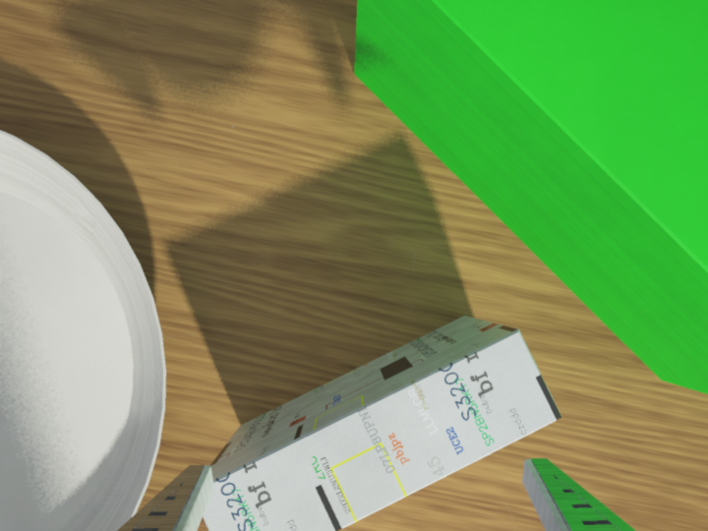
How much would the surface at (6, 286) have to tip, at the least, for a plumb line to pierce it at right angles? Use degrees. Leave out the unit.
0

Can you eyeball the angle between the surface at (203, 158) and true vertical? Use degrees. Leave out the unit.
90

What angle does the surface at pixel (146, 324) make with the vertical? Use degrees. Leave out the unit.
45

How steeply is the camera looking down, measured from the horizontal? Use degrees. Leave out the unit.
87

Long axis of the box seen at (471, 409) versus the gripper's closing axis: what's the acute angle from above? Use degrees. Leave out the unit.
24

